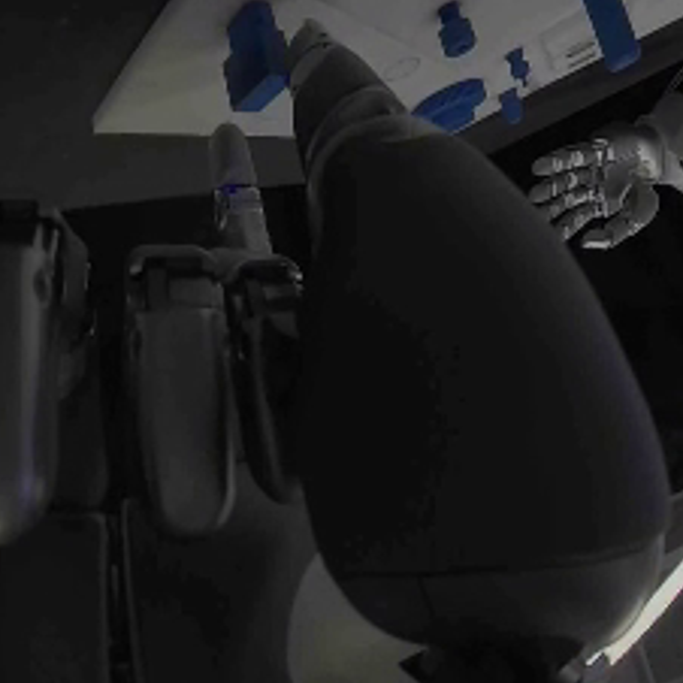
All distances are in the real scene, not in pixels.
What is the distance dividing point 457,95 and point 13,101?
27.5 centimetres

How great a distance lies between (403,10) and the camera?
0.395ft

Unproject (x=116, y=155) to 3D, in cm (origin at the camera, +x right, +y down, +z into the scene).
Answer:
(-12.4, -7.6, 19.0)

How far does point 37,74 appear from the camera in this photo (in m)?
0.103

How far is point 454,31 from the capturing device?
0.407 feet

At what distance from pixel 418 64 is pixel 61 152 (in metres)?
0.201

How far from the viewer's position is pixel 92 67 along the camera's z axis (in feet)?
0.377

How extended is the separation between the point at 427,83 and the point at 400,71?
0.042 m

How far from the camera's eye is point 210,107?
0.570 feet

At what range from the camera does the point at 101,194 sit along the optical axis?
0.766 ft

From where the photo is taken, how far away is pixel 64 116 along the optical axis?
0.134m

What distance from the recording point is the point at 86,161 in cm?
18.0

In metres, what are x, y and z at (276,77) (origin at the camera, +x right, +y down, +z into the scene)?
(-0.020, -0.063, 0.110)

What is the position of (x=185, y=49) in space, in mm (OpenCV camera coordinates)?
(-56, -80, 119)

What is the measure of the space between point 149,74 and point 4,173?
10.4 centimetres

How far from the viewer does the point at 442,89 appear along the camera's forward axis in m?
0.265

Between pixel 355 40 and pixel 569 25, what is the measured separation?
0.530ft
